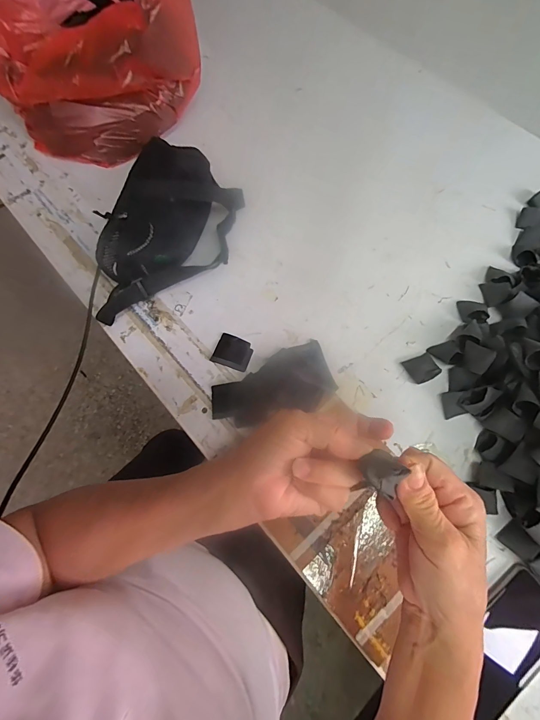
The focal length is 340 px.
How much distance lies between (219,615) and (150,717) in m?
0.142

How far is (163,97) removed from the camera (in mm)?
601

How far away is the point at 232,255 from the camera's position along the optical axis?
1.827ft

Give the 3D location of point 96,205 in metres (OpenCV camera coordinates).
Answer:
(-0.304, -0.272, 0.597)

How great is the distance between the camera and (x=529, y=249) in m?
0.566

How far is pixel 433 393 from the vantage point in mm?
480

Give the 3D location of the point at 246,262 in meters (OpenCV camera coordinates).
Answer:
(-0.038, -0.160, 0.557)

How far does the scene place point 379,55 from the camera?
823 millimetres

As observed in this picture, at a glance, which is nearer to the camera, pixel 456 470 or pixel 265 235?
pixel 456 470

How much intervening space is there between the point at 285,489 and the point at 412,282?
439mm

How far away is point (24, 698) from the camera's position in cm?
17.4

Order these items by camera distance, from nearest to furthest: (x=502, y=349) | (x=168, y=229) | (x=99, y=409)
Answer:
1. (x=502, y=349)
2. (x=168, y=229)
3. (x=99, y=409)

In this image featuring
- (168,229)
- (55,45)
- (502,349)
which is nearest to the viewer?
(502,349)

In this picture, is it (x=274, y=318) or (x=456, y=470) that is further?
(x=274, y=318)

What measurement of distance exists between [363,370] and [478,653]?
328mm

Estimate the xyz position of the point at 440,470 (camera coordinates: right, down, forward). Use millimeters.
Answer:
(118, 77, 235)

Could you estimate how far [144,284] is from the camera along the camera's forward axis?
1.668 feet

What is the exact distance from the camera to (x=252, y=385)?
1.563 feet

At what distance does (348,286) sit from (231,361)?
224mm

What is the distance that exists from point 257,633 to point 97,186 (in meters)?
0.720

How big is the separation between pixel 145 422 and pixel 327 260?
967 millimetres

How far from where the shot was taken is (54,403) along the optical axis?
1274mm
